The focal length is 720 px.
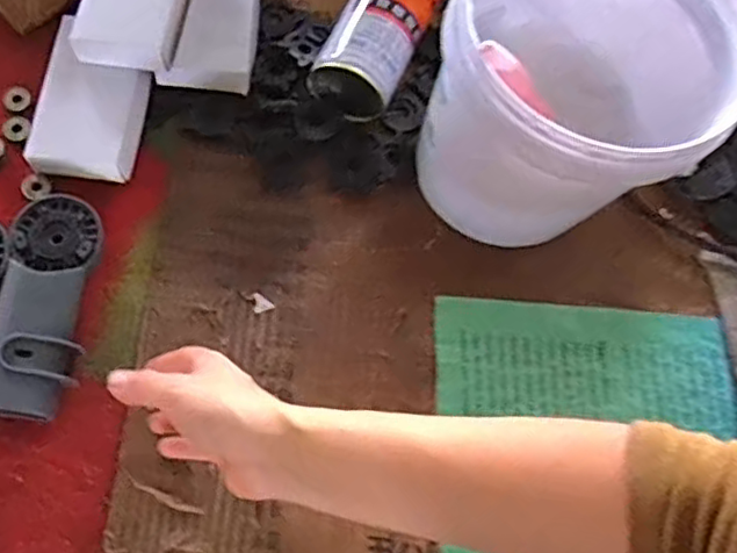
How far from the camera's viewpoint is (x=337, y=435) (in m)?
0.360

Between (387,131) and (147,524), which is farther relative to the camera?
(387,131)

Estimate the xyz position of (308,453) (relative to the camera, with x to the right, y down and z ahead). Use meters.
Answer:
(-0.031, 0.089, 0.362)

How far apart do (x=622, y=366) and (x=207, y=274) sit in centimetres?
31.6

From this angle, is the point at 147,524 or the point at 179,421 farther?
the point at 147,524

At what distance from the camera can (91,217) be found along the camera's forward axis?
0.505m

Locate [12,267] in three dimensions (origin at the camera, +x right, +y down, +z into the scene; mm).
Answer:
(-249, -6, 473)

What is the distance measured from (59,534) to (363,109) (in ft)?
1.270

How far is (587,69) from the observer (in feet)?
1.881

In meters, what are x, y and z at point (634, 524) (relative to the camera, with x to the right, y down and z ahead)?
(0.107, 0.102, 0.320)

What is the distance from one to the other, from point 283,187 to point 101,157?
0.472ft

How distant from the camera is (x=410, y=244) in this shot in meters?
0.572

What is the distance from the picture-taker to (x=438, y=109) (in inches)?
19.85

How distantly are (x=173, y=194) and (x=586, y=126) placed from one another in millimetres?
327

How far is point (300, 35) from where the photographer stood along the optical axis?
0.598 meters

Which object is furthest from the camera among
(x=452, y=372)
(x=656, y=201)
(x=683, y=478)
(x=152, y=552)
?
(x=656, y=201)

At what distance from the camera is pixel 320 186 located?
57.5 cm

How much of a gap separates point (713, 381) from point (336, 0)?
1.385 ft

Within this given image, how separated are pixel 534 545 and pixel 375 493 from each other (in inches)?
2.91

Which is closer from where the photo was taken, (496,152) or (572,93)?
(496,152)

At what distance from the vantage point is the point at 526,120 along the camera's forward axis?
42.2 centimetres

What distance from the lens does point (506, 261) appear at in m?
0.583

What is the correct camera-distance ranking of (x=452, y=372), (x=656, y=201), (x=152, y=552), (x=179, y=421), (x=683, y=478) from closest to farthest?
1. (x=683, y=478)
2. (x=179, y=421)
3. (x=152, y=552)
4. (x=452, y=372)
5. (x=656, y=201)
